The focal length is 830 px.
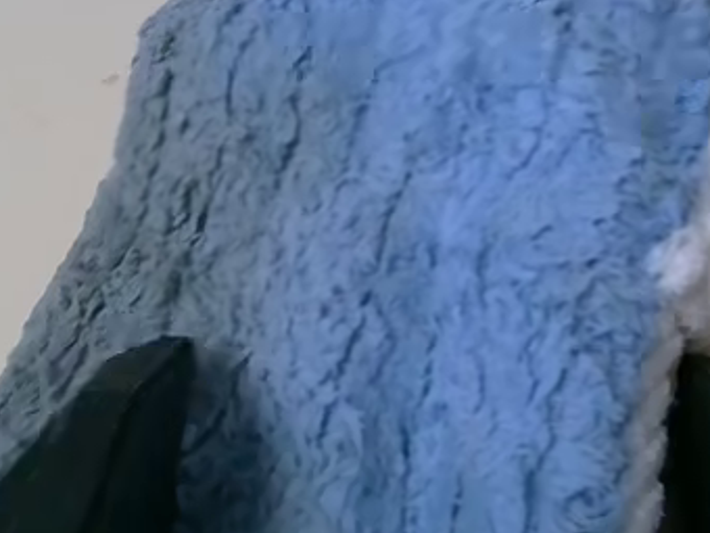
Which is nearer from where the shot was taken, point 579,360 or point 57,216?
point 579,360

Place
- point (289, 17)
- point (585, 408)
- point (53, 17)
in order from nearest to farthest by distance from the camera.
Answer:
point (585, 408) < point (289, 17) < point (53, 17)

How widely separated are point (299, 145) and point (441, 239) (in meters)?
0.032

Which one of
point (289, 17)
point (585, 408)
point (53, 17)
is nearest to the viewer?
point (585, 408)

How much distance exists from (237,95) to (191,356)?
48 mm

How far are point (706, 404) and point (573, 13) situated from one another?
59 millimetres

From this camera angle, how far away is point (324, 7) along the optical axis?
0.141 meters

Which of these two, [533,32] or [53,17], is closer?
[533,32]

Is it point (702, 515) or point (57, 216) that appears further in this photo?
point (57, 216)

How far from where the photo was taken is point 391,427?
114 millimetres

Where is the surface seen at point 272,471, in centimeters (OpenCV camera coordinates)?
(-1.2, 2.9, 11.5)

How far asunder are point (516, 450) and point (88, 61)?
152 millimetres

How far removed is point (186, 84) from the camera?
14.8cm

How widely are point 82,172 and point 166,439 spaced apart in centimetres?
9.4

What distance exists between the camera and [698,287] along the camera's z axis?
0.110 m

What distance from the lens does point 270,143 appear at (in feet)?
0.457

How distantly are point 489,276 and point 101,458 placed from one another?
57 millimetres

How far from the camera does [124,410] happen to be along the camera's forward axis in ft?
0.316

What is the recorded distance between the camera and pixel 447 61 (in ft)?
0.425

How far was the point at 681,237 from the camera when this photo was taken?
0.359 feet

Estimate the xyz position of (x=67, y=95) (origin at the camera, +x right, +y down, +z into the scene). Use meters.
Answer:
(-0.069, -0.041, 0.201)

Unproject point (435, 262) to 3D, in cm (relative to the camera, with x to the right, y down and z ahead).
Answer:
(1.2, 0.0, 12.0)

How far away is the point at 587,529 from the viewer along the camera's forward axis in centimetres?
9.7
